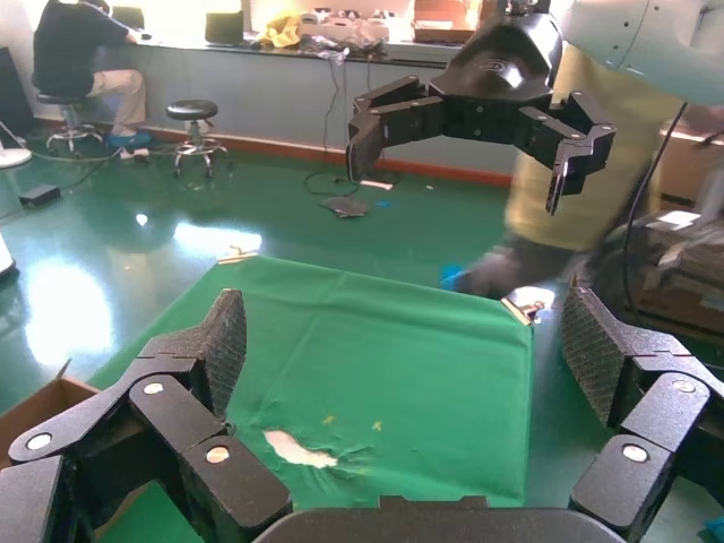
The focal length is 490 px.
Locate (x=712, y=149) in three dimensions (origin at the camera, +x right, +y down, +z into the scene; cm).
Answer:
(113.1, -39.3, 155.1)

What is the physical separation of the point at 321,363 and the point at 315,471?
0.567 feet

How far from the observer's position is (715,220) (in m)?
1.61

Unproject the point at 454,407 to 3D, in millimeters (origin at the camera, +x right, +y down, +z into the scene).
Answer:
(121, 179, 641)

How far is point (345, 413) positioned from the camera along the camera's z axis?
24.83 inches

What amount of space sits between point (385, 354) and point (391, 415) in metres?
0.11

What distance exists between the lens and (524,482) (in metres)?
0.55

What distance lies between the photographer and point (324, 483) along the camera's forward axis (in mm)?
549

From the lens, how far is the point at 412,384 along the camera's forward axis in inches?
26.57

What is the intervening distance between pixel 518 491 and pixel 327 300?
1.369 ft

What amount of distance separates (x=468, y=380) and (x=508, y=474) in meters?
0.15

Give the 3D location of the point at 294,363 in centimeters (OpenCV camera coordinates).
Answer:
(-9.5, 13.2, 70.3)

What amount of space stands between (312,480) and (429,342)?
0.28m

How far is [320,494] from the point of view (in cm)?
53.8

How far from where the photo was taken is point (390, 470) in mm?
564

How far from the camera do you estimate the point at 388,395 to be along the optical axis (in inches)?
25.83

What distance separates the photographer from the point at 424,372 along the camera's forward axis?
69.2 cm
